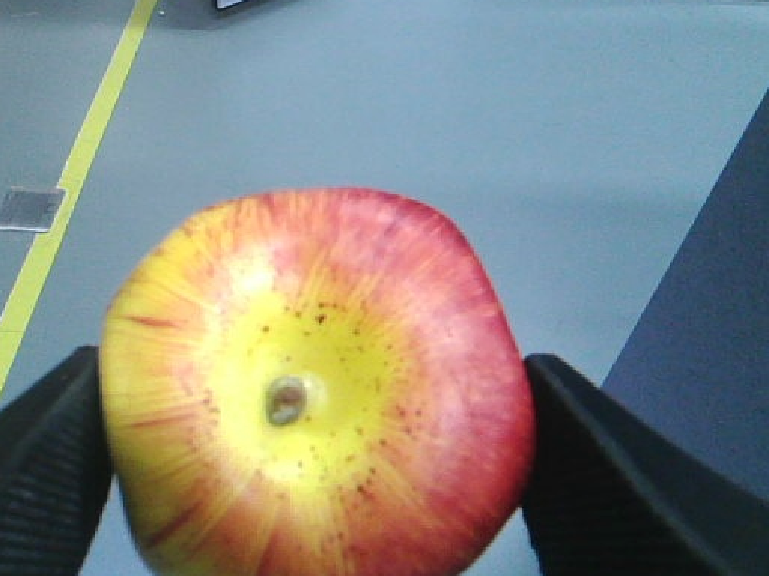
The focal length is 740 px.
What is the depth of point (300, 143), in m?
1.635
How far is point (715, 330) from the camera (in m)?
0.740
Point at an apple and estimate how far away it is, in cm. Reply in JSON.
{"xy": [318, 408], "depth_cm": 10.3}
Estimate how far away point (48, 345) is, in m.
1.315
